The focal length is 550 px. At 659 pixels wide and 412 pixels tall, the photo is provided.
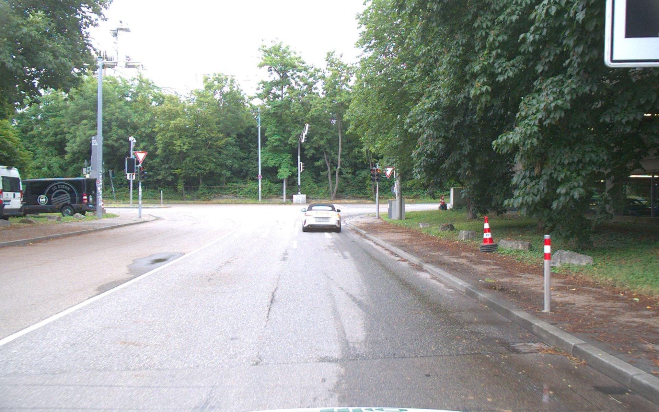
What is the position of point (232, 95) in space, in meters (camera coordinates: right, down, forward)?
(-11.08, -11.07, 60.17)

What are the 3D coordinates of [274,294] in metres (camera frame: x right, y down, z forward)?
(-1.02, 1.46, 9.25)

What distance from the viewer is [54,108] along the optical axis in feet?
211

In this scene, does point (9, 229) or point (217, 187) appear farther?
point (217, 187)

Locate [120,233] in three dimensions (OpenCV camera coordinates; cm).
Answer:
(-964, 132, 2495)

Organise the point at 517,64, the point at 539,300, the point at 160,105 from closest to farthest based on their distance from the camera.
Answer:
1. the point at 539,300
2. the point at 517,64
3. the point at 160,105

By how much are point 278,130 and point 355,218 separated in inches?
1037

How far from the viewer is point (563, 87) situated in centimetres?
1082

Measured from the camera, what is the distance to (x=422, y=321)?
729 centimetres

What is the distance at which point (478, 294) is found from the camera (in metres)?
8.96

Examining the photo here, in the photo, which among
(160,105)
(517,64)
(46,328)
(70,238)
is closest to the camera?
(46,328)

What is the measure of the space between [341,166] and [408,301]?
54354mm

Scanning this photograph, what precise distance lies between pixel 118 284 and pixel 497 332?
6764mm

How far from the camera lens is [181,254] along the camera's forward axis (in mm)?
15876

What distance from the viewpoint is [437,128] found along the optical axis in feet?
55.9

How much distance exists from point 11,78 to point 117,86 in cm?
5009

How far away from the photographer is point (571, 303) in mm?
7793

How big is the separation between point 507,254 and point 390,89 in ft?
37.4

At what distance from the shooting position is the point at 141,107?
59981mm

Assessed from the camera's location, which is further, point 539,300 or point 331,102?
point 331,102

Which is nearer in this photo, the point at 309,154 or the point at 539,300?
the point at 539,300

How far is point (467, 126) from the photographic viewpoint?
17.6 metres

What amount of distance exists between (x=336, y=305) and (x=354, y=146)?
55.8 meters
